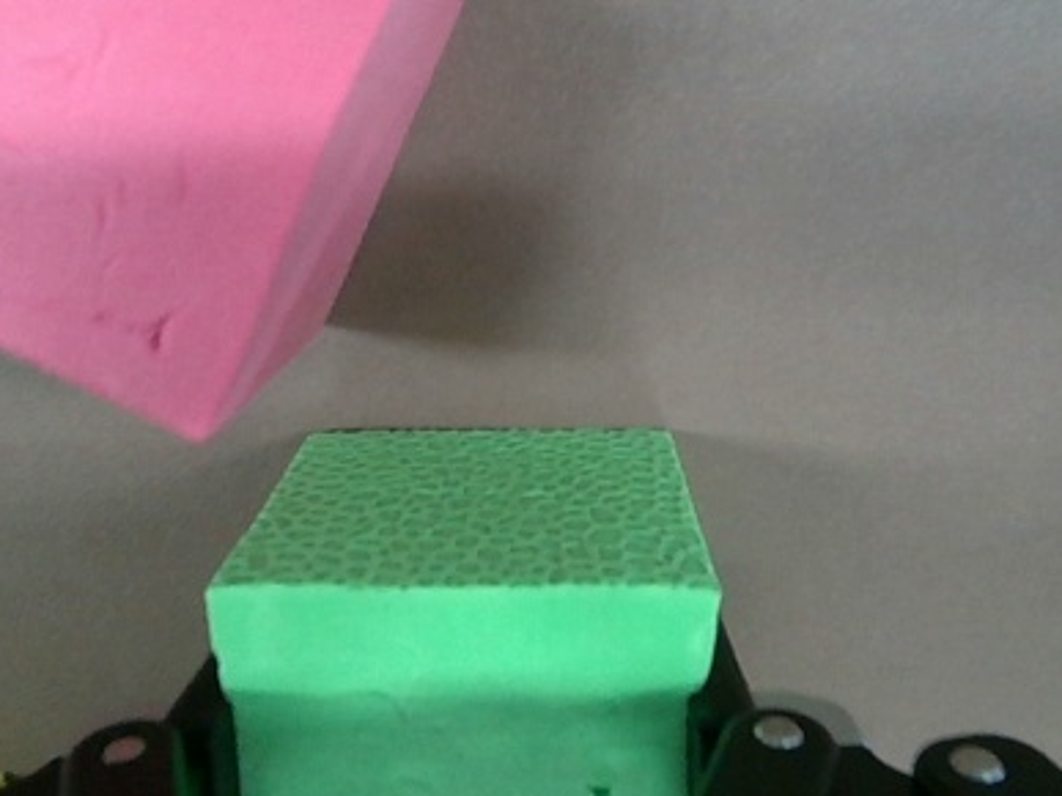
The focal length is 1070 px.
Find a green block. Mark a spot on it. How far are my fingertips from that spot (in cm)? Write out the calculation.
Where the fingertips would meet: pixel (480, 635), depth ~ 16.4 cm
Green block: pixel (462, 621), depth ~ 11.7 cm
Forward = object depth - fingertip depth = 11.7 - 16.4 = -4.7 cm
Right of the fingertips ~ 0.1 cm
Down from the fingertips ~ -1.9 cm
Distance = sqrt(forward**2 + right**2 + down**2) = sqrt((-4.7)**2 + 0.1**2 + (-1.9)**2) = 5.1 cm
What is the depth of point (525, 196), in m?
0.173
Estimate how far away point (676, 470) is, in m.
0.159
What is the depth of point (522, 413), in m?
0.179
